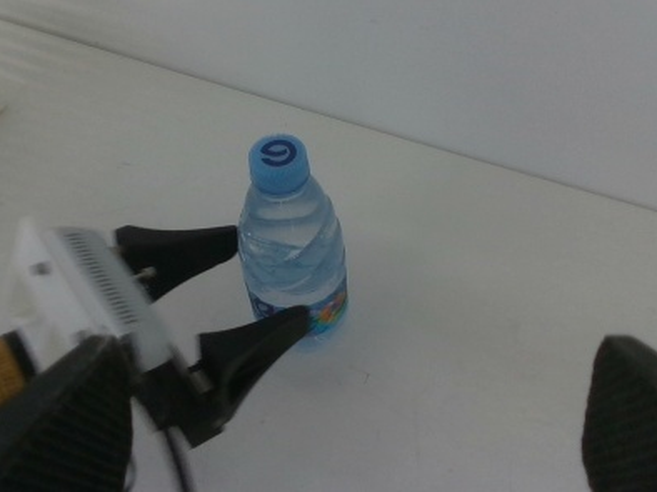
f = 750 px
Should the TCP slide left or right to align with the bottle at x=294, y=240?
left
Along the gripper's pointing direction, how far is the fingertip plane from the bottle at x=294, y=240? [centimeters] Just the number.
27.9
